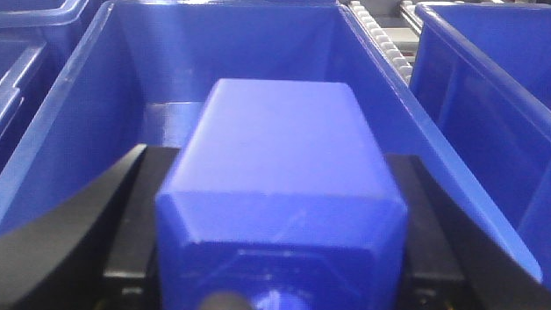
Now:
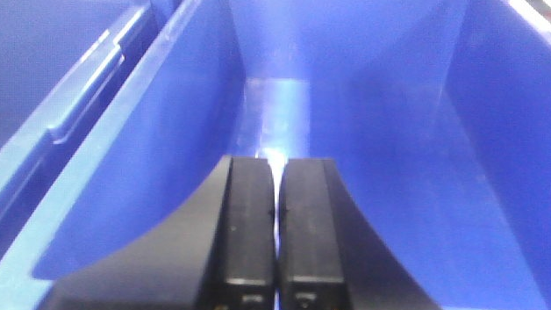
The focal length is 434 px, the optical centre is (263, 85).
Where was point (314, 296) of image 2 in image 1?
moved
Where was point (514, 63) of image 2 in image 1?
[362, 83]
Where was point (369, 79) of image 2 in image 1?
hidden
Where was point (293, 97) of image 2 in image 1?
[192, 118]
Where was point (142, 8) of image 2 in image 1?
[39, 49]
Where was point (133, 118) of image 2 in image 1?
[38, 159]
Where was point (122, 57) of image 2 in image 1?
[22, 99]
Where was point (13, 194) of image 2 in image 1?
out of view
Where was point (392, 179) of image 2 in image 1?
hidden
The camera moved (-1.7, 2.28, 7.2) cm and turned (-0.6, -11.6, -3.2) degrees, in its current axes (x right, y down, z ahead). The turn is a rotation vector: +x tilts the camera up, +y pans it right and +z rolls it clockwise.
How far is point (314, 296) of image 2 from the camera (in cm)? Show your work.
Match in image 1: it moved, so can't triangulate
Depth by eye ≈ 7.3 cm
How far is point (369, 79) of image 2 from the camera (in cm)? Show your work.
Match in image 1: hidden, so can't triangulate
Depth by eye ≈ 61.2 cm
